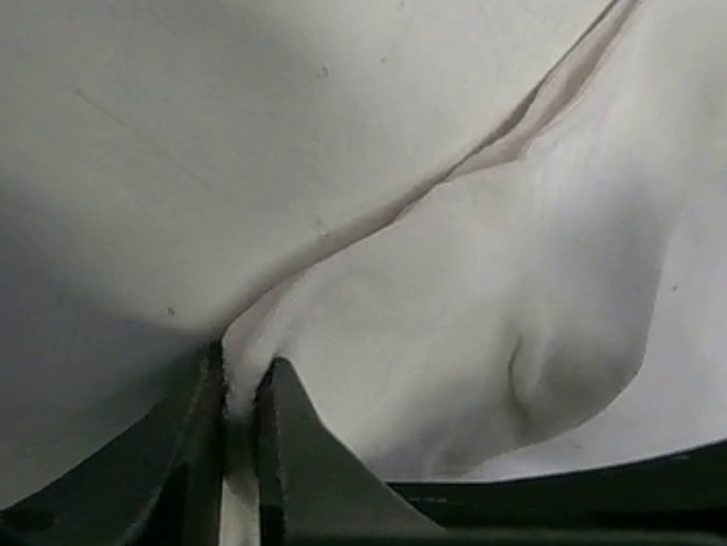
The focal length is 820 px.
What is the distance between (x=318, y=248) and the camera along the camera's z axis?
158mm

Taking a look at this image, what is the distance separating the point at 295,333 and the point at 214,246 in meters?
0.027

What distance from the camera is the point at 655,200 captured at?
23.9 centimetres

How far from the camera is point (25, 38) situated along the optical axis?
0.100 m

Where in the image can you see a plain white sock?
(613, 250)

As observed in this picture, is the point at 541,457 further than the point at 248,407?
Yes

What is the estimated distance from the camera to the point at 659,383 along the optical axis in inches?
13.48

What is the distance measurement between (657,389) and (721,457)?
17.7 cm

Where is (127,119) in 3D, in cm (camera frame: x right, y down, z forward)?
(-3.4, -2.2, 11.5)

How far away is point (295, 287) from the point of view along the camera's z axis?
0.152 m

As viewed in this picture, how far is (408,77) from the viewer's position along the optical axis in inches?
6.10

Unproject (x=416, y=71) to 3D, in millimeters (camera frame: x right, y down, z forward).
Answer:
(10, -38, 156)

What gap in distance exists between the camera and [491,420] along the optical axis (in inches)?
8.86

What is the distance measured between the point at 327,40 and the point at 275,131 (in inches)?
0.69

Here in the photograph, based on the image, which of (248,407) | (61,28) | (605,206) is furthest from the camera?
(605,206)

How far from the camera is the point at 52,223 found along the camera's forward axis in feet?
0.374

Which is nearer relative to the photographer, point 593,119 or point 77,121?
point 77,121

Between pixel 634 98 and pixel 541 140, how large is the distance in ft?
0.135
